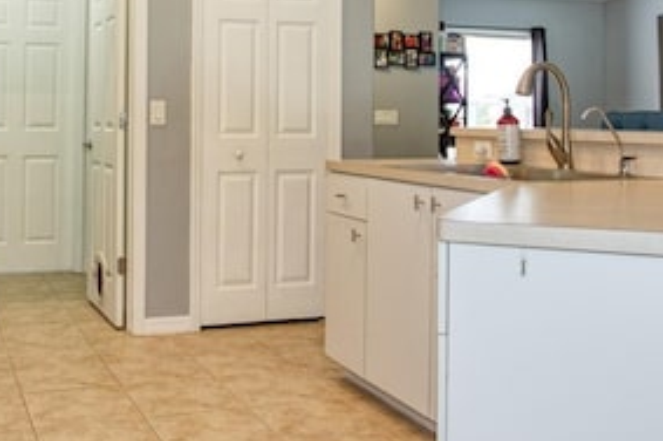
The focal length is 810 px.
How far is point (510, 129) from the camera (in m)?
2.949
